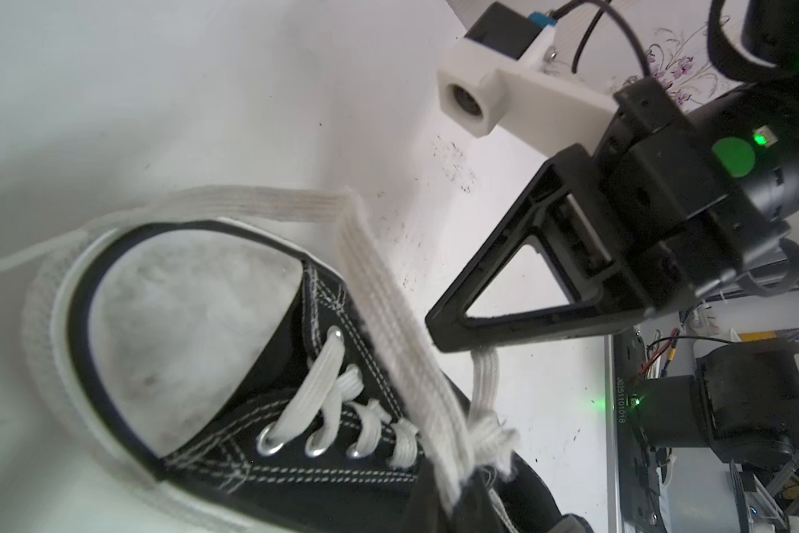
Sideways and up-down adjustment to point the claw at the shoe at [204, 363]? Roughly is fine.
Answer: Left 69 mm, then up 15 mm
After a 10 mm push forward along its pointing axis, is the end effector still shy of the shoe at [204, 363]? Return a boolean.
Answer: True
